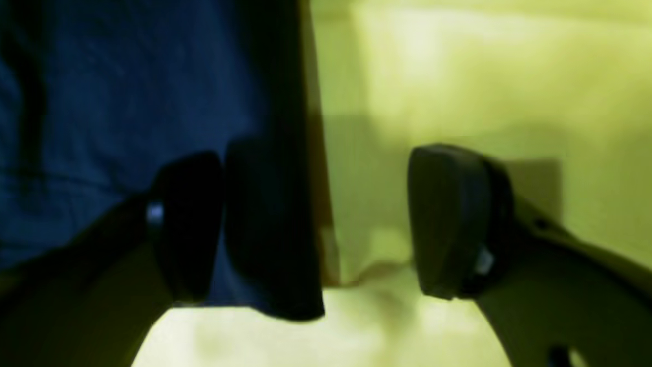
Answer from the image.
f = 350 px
Depth of the spot at pixel 65,111 from the viewer (inches)? Roughly is fine. Answer: 6
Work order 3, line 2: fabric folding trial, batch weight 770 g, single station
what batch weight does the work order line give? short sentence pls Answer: The batch weight is 770 g.
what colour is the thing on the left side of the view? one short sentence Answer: It's dark blue.
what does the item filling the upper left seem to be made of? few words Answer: Soft woven fabric
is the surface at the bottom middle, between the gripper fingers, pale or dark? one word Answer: Pale
How far from the camera would you say the spot at 262,162 is (inches)? Roughly is fine. Answer: 5
